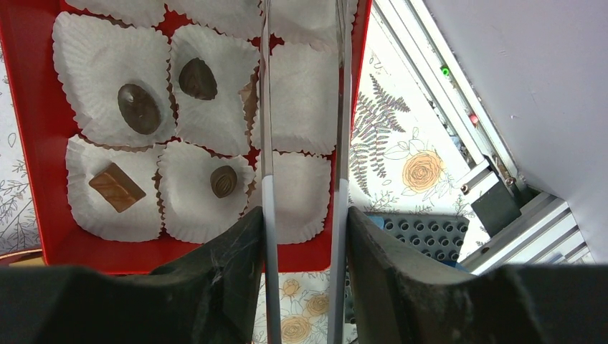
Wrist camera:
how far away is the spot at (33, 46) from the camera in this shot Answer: 18.1 centimetres
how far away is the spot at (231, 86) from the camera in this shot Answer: 22.5 centimetres
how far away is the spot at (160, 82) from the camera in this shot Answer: 21.8 centimetres
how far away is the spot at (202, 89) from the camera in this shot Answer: 22.2 centimetres
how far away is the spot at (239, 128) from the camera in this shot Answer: 23.8 centimetres
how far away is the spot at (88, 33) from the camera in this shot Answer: 20.2 centimetres
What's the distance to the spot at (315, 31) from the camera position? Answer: 23.2 centimetres
